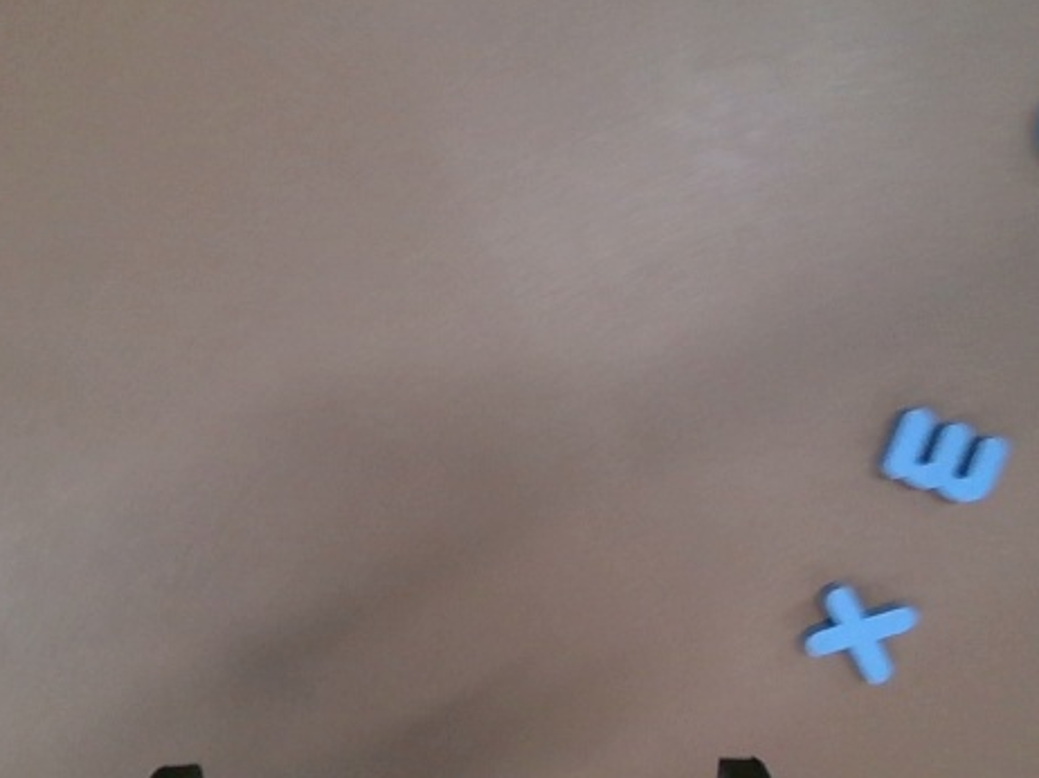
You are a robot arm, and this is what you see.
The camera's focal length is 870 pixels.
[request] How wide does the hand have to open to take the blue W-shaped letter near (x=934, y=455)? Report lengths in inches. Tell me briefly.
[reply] About 0.9 inches, judging by the image.
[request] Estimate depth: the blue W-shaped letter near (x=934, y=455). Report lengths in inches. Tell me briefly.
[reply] The camera is 11.4 inches from the blue W-shaped letter near (x=934, y=455).
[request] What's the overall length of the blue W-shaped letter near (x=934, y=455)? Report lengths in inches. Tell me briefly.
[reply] Roughly 1.5 inches.
